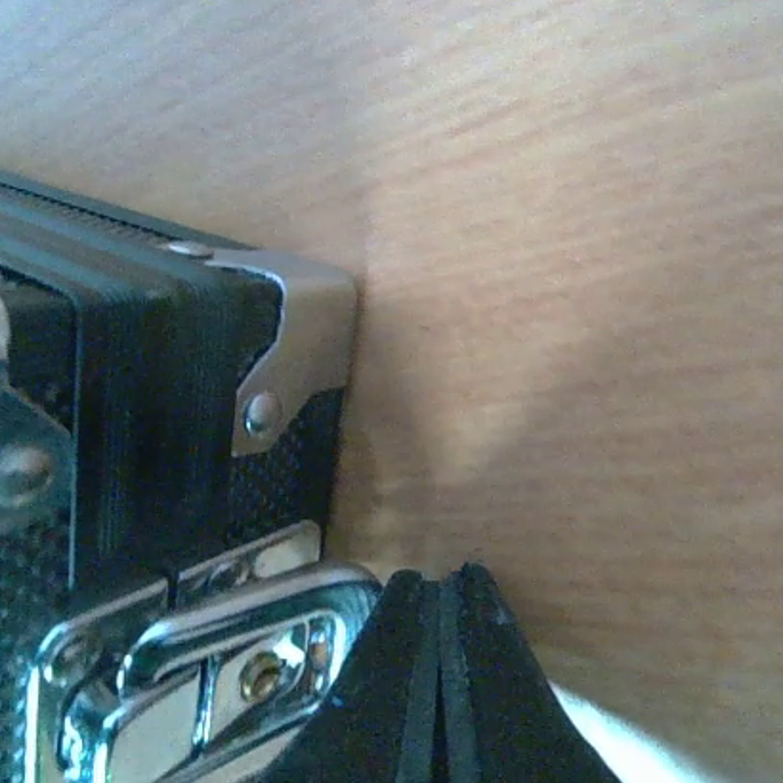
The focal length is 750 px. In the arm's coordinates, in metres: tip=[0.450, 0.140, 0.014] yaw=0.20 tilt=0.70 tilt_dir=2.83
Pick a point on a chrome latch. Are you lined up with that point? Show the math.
Chrome latch: at (203, 667)
Where the gripper would land if lowered vertically: (451, 597)
Gap right in the image ≈ -0.009 m
Gap up in the image ≈ 0.003 m
Image right, in the arm's axes = (cos(yaw), sin(yaw)) = (cos(0.20), sin(0.20)) = (0.980, 0.199)
Image up, in the arm's axes = (-sin(yaw), cos(yaw)) = (-0.199, 0.980)
Move = gap right × image right + gap up × image up = -0.009 × (0.980, 0.199) + 0.003 × (-0.199, 0.980) = (-0.009, 0.001) m
New position = tip + move = (0.450, 0.140) + (-0.009, 0.001) = (0.441, 0.141) m
Distance to move = √((-0.009)² + 0.001²) = 0.009 m
Lined up (within 0.02 m)? 0.009 < 0.02, so yes
